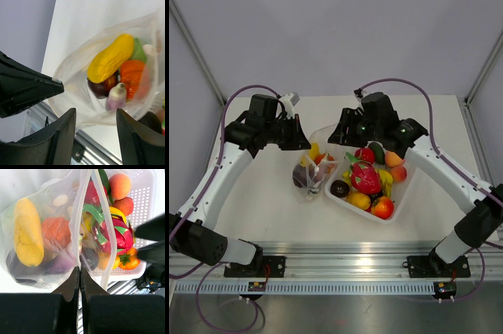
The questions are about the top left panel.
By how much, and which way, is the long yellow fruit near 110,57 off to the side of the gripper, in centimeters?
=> right: 2.8 cm
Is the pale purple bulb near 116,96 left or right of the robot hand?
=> right
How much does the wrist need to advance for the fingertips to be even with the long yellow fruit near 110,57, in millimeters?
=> approx. 156 mm
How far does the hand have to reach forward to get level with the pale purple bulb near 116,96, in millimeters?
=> approx. 77 mm
